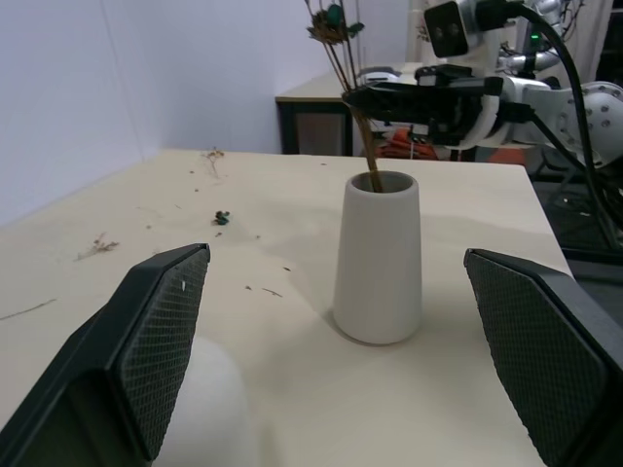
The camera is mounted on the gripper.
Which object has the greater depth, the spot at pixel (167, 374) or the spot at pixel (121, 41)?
the spot at pixel (121, 41)

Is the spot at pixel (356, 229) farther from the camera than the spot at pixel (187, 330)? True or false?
true

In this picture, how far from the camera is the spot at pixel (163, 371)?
0.071 m

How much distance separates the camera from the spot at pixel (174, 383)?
0.076 m

